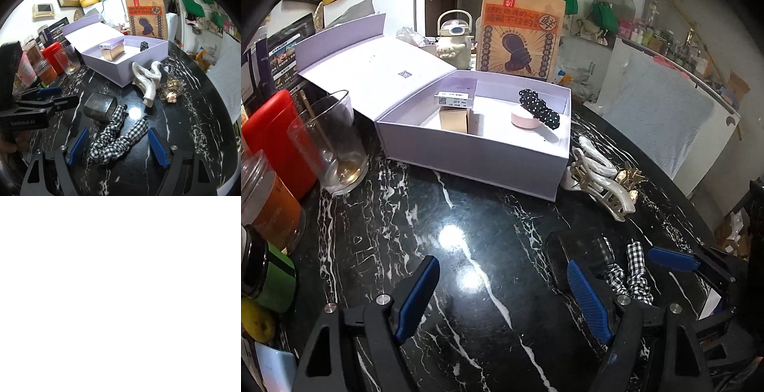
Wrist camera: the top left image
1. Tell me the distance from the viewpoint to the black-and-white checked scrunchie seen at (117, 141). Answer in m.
~0.116 m.
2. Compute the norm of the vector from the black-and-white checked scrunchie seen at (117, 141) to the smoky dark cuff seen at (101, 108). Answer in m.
~0.055 m.
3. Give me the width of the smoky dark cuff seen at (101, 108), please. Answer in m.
~0.049 m.
